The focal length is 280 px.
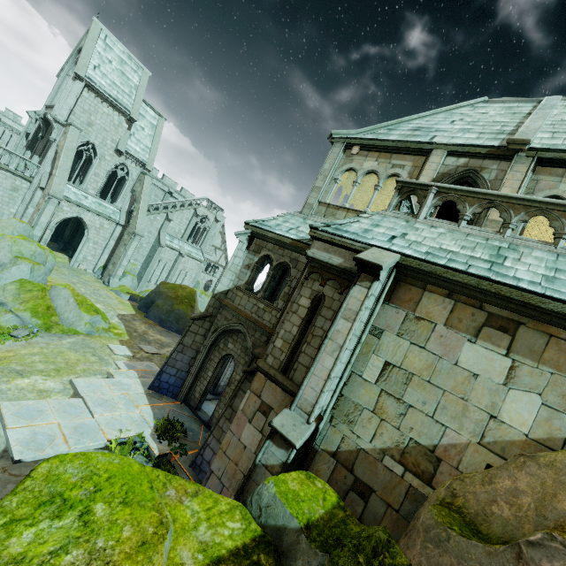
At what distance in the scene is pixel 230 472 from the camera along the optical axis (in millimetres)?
7828

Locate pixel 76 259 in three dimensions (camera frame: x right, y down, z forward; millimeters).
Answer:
(-20272, -2301, 27781)

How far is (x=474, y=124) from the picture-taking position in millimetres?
12188

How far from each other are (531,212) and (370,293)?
14.5ft

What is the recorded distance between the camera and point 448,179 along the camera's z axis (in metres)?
10.2

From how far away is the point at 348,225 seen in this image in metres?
8.23

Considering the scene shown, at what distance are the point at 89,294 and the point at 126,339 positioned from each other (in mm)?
7662

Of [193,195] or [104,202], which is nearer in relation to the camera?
[104,202]

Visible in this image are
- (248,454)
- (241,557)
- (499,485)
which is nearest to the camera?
(241,557)

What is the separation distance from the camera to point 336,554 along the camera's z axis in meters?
2.69

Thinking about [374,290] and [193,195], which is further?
[193,195]

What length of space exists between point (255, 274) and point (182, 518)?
395 inches

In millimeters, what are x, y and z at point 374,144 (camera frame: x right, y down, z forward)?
(3907, -5907, 12078)

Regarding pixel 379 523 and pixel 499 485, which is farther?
pixel 379 523

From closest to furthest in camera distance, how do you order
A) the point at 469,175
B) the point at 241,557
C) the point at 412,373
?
the point at 241,557, the point at 412,373, the point at 469,175

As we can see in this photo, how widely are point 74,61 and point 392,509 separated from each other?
3756 cm

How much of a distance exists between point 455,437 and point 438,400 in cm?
71

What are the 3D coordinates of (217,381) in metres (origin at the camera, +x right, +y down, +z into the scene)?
(-3.29, 4.98, 14.30)

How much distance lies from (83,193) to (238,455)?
29.1 meters

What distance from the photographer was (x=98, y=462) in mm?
2871

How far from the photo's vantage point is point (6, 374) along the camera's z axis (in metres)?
9.51

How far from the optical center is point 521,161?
9141 mm

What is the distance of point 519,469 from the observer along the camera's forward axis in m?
3.82
